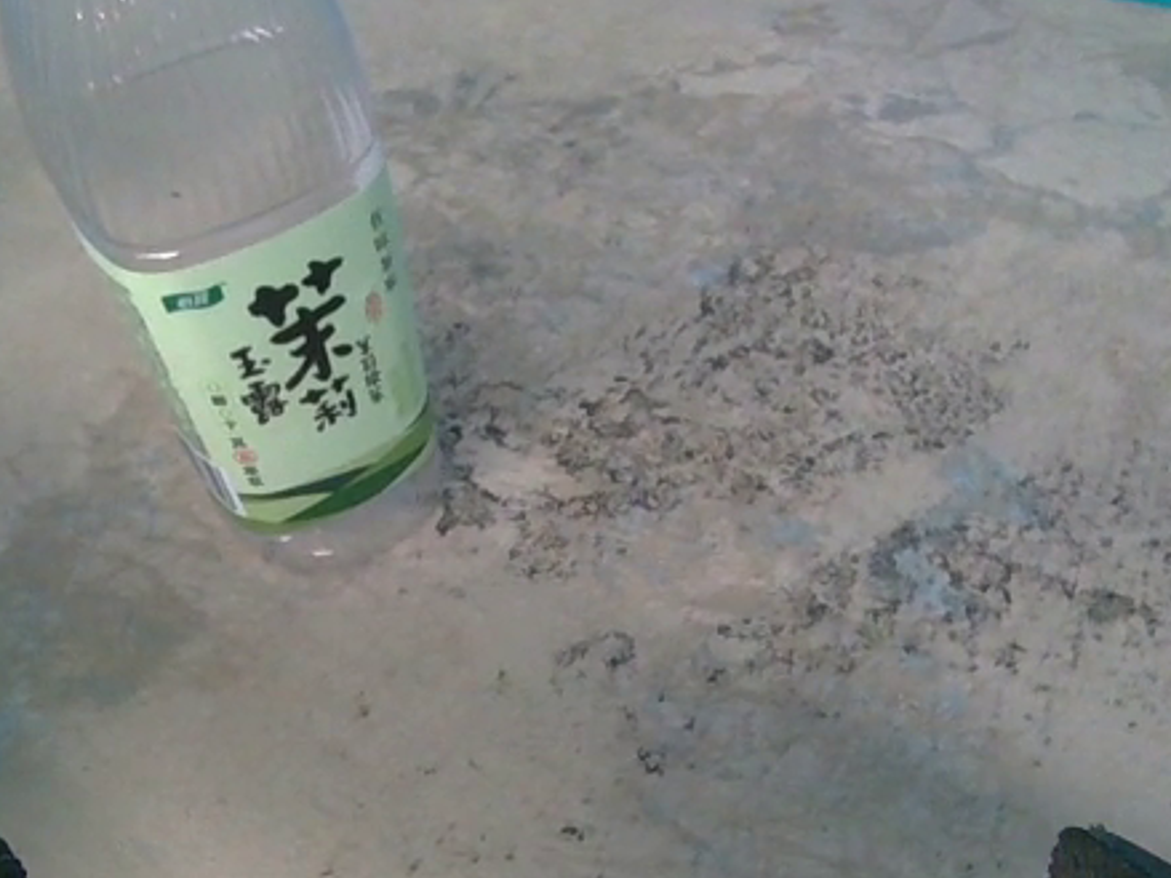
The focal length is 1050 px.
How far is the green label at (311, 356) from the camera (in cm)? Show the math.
True size ~ 5.6 cm
Endpoints: (175, 396), (416, 327)
Size in pixels = sqrt((416 - 175)**2 + (396 - 327)**2) = 251 px
Distance = focal length * true size / size in pixels = 1050 * 5.6 / 251 = 23.4 cm
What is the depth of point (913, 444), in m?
0.303
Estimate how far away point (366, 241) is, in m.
0.210
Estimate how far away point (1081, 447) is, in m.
0.298
